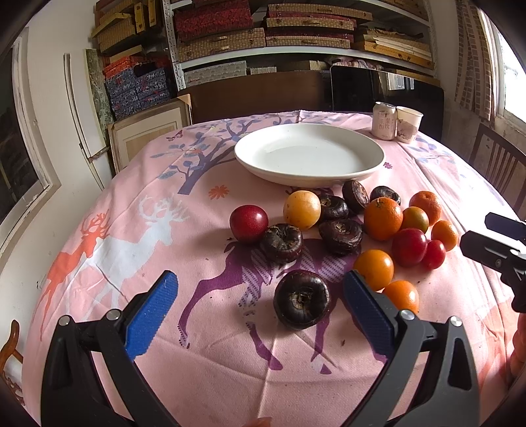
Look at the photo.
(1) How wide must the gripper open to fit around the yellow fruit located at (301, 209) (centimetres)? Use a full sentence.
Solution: The real-world width of the yellow fruit located at (301, 209) is close to 3.8 cm.
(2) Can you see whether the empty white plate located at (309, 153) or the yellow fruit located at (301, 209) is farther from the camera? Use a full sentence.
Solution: Of the empty white plate located at (309, 153) and the yellow fruit located at (301, 209), the more distant from the viewpoint is the empty white plate.
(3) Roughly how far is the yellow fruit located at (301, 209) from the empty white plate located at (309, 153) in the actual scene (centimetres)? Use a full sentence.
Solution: The 3D distance between the yellow fruit located at (301, 209) and the empty white plate located at (309, 153) comes to 19.8 cm.
